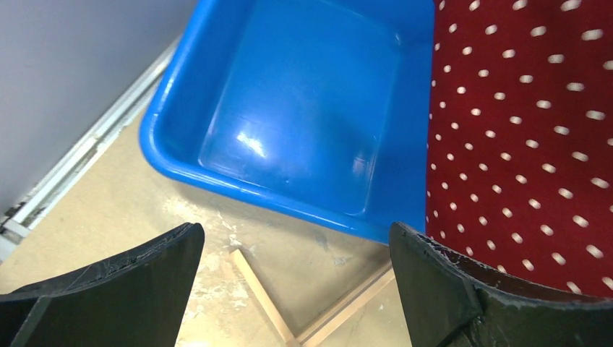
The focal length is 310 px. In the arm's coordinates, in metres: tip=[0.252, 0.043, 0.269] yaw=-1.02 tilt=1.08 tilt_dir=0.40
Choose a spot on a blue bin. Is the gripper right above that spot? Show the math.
Blue bin: at (284, 126)
Where the gripper would land: (248, 241)
Gap right in the image ~ 0.042 m
Gap up in the image ~ 0.160 m
Image right, in the arm's axes = (cos(yaw), sin(yaw)) = (cos(-1.02), sin(-1.02)) = (0.523, -0.852)
Image up, in the arm's axes = (-sin(yaw), cos(yaw)) = (0.852, 0.523)
Move = gap right * image right + gap up * image up = 0.042 * (0.523, -0.852) + 0.160 * (0.852, 0.523) = (0.158, 0.048) m
Target = tip + move = (0.252, 0.043) + (0.158, 0.048) = (0.410, 0.091) m
Length of the move = sqrt(0.158**2 + 0.048**2) = 0.165 m
Lined up (within 0.02 m)? 0.165 >= 0.02, so no
